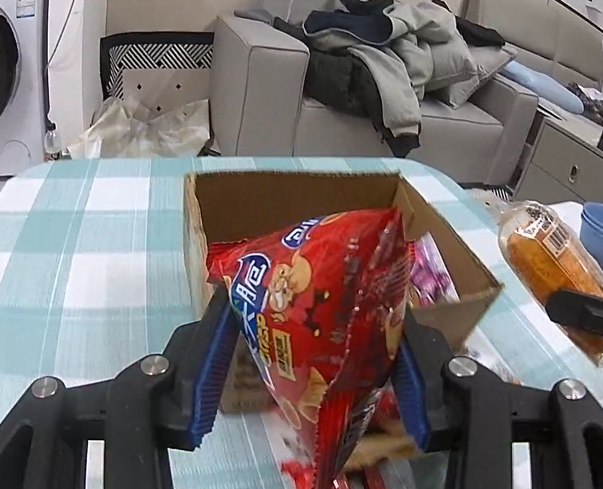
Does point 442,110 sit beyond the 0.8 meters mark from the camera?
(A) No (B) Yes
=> B
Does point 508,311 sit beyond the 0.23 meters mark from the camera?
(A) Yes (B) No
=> A
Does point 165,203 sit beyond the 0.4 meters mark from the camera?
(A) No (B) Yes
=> B
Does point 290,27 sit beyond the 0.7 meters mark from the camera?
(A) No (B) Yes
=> B
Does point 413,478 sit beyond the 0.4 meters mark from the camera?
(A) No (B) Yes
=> A
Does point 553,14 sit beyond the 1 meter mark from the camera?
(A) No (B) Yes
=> B
